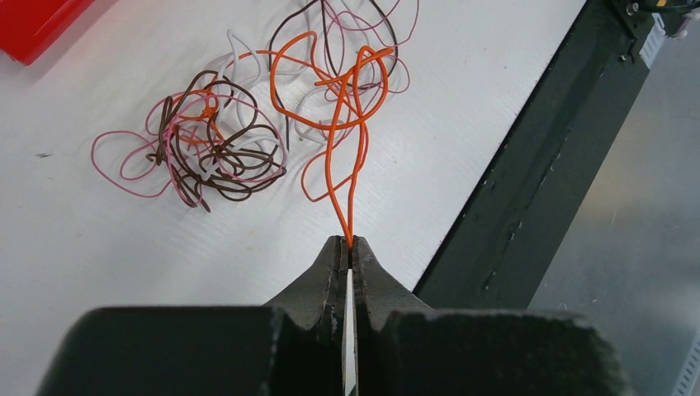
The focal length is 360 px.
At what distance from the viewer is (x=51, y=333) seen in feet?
0.711

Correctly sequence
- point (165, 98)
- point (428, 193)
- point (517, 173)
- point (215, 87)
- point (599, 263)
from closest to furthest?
point (165, 98) → point (215, 87) → point (428, 193) → point (517, 173) → point (599, 263)

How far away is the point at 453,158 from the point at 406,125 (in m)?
0.057

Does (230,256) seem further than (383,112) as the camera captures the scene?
No

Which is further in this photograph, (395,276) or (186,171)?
(395,276)

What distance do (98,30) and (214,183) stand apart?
11.6 centimetres

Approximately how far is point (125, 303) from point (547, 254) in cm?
38.9

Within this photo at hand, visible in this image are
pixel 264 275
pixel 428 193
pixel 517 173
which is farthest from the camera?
pixel 517 173

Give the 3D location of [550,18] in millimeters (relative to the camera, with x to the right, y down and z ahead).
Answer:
(203, -190, 369)

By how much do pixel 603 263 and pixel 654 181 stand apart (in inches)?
5.48

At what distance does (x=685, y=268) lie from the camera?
19.68 inches

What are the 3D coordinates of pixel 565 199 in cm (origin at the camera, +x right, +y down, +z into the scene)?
(23.0, -0.2, 39.1)

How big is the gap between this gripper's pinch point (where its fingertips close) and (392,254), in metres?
0.164

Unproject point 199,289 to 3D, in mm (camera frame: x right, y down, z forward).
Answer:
(-108, 61, 248)

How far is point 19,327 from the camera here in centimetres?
21.1

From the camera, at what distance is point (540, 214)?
0.376 metres

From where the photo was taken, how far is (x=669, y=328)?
49.2cm

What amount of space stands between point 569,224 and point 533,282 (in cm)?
8.0

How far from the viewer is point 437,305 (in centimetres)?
32.9

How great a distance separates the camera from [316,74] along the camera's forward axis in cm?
27.3

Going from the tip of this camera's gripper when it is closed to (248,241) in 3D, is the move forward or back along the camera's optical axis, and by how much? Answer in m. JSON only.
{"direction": "forward", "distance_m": 0.110}

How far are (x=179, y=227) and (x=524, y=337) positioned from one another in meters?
0.249

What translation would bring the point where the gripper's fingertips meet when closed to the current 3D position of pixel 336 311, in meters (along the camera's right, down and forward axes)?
(-0.002, 0.005, -0.074)

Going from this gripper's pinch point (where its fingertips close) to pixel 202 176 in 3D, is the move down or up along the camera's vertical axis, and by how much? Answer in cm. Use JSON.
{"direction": "up", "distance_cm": 3.4}

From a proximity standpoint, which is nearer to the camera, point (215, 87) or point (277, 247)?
point (215, 87)

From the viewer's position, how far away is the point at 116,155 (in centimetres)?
22.5

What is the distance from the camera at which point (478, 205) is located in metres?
0.344
